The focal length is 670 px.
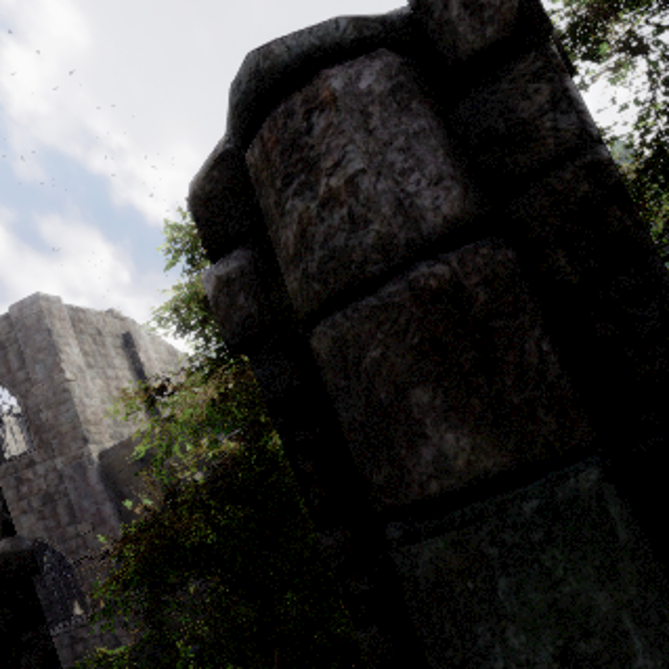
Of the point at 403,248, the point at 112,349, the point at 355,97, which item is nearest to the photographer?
the point at 403,248

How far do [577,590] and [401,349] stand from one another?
0.72 metres

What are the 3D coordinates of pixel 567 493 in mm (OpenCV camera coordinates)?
(561, 382, 1571)

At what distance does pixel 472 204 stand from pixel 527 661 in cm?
117

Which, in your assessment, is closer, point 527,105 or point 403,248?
point 403,248

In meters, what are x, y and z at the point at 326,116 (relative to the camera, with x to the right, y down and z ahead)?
(-0.02, -0.59, 1.85)

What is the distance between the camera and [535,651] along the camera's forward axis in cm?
151

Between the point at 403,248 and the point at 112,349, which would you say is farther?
the point at 112,349

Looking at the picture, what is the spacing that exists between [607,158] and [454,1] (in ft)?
2.02

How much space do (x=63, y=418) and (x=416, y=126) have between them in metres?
23.4

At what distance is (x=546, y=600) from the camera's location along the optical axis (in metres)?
1.53

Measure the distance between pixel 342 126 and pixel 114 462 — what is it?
22659 millimetres

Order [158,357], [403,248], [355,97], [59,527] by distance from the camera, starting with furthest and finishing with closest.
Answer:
[158,357] → [59,527] → [355,97] → [403,248]

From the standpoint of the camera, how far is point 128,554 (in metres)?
5.20

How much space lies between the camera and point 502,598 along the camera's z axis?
5.08 feet

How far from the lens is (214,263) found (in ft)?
7.82

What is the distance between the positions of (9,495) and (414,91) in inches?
1000

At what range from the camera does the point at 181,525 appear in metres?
5.12

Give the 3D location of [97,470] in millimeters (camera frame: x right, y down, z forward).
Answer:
(-7877, 4556, 22556)

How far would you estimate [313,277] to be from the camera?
186 centimetres

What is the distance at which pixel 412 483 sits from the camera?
5.52ft

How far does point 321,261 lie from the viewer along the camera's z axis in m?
1.81
